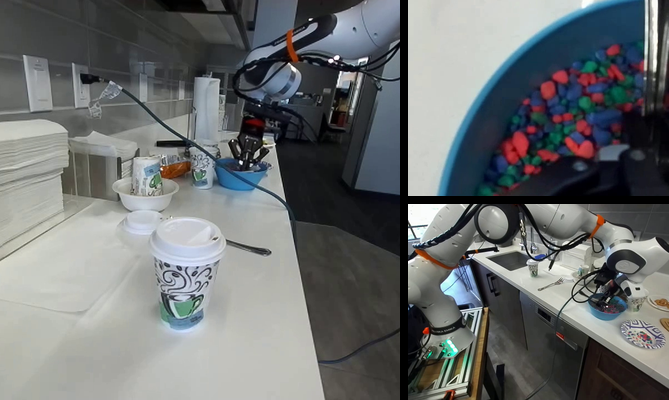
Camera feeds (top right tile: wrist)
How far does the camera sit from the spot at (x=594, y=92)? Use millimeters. About 172 millimeters from the camera.
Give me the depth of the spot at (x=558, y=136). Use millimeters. The depth is 176 millimeters.
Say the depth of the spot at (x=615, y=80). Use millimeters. The camera is 174 millimeters from the spot at (x=615, y=80).
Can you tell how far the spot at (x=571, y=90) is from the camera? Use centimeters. 16.9 centimeters.
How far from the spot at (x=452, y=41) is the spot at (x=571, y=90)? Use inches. Close to 2.8 inches.
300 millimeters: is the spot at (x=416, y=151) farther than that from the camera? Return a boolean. false
